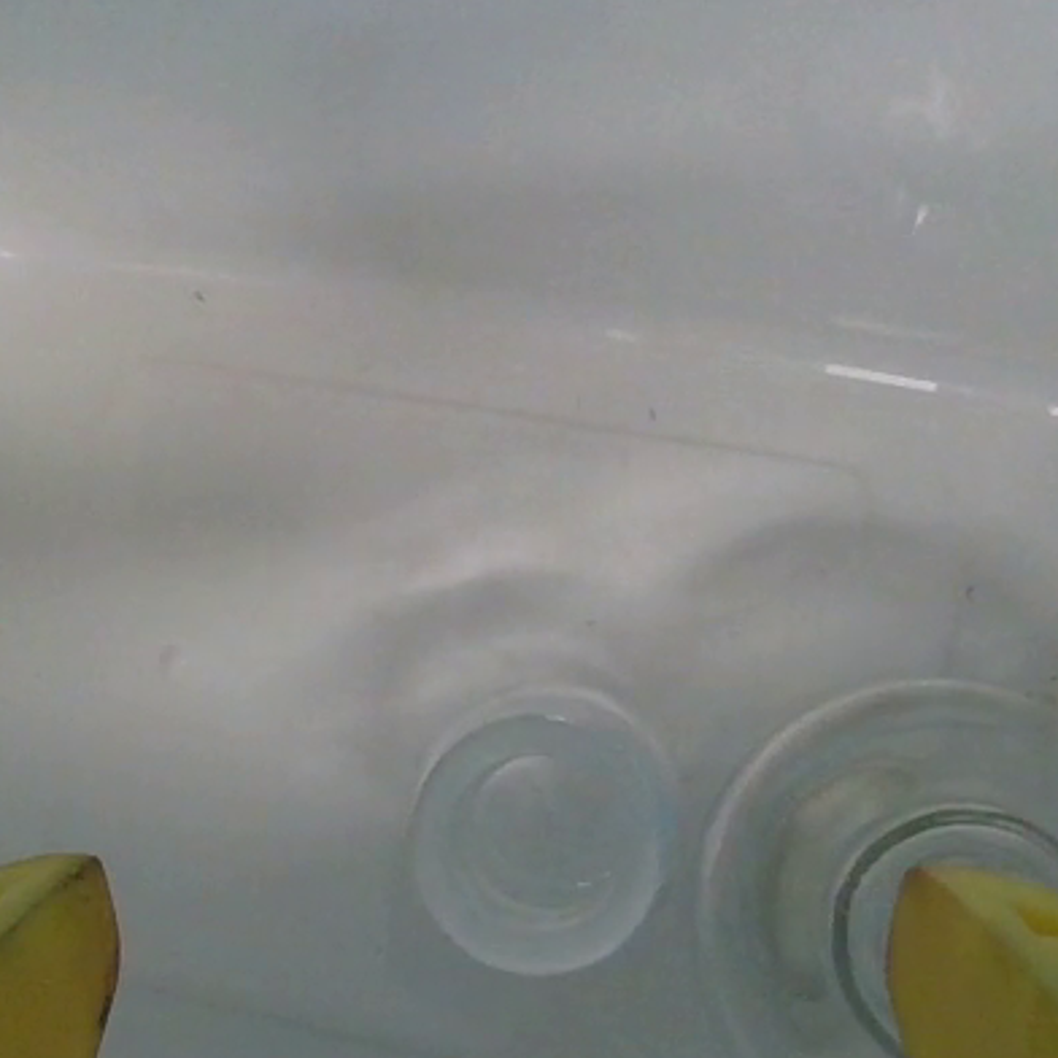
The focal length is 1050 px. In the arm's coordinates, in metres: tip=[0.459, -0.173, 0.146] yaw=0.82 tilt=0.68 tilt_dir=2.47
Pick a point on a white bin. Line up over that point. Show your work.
White bin: pixel (241, 360)
Spot straight below the gripper: (542, 829)
Error right in the picture ≈ -0.069 m
Error up in the picture ≈ 0.105 m
Picture right, in the arm's axes = (cos(yaw), sin(yaw)) = (cos(0.82), sin(0.82)) = (0.682, 0.731)
Picture up, in the arm's axes = (-sin(yaw), cos(yaw)) = (-0.731, 0.682)
Move = error right × picture right + error up × picture up = -0.069 × (0.682, 0.731) + 0.105 × (-0.731, 0.682) = (-0.124, 0.021) m
Target = tip + move = (0.459, -0.173) + (-0.124, 0.021) = (0.335, -0.152) m
Distance to move = √((-0.124)² + 0.021²) = 0.126 m
Lined up to begin with (within 0.02 m)? 0.126 ≥ 0.02, so no
